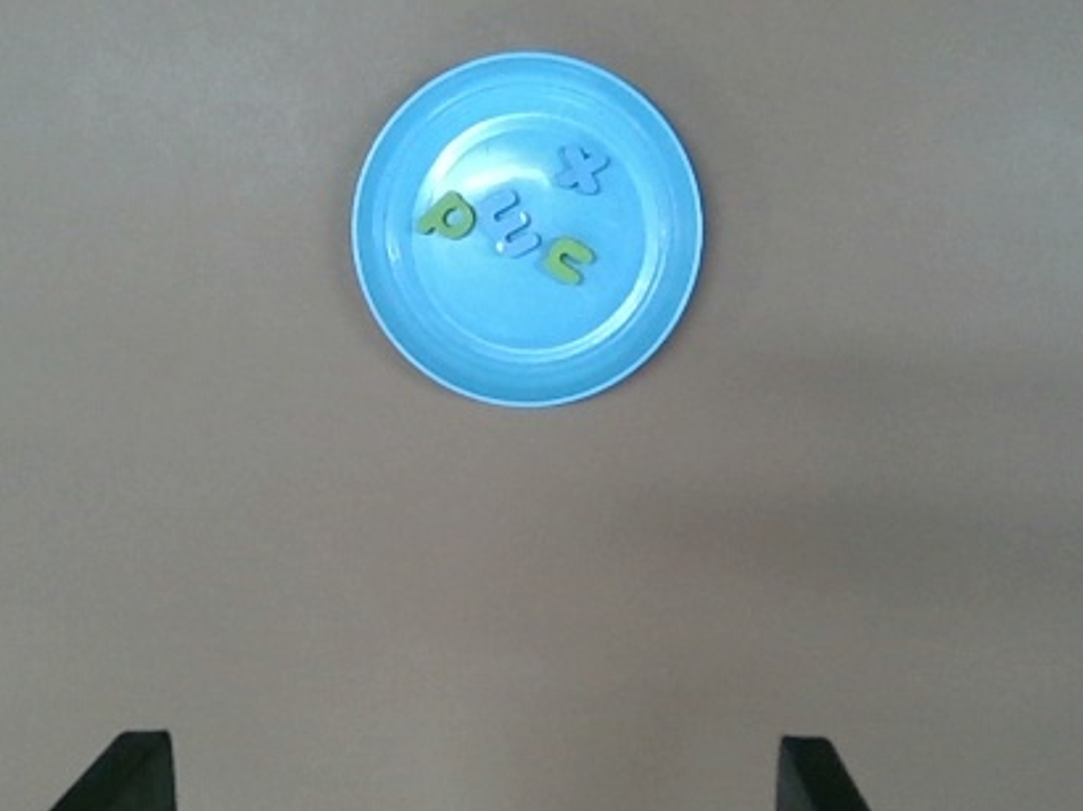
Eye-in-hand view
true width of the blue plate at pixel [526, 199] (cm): 19.7
